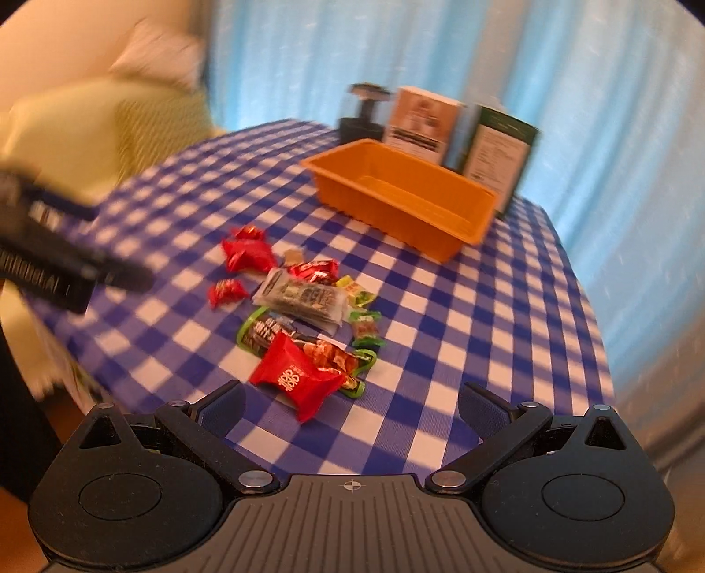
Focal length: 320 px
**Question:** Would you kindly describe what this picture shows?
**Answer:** A gripper faces a table with a blue and white checkered cloth, where colorful wrapped items lie in front of an orange tray, with a sofa and light blue curtains behind.

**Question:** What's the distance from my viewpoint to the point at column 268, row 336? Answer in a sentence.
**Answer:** The camera is 266 mm from the point at column 268, row 336.

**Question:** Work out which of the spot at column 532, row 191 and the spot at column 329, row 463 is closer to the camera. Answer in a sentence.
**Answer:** The nearer one is the spot at column 329, row 463.

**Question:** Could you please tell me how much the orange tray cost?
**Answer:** I'm sorry, but I can't tell the tray's price from the photo.

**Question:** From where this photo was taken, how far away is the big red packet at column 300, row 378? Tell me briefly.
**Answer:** 230 mm or so.

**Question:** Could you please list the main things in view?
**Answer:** Wrapped snacks, orange tray, boxes, checkered tablecloth, gripper, curtains, sofa

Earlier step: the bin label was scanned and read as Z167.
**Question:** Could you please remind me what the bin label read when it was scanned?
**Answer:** The bin label read Z167.

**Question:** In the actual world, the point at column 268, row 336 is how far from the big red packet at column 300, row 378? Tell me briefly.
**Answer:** 55 mm or so.

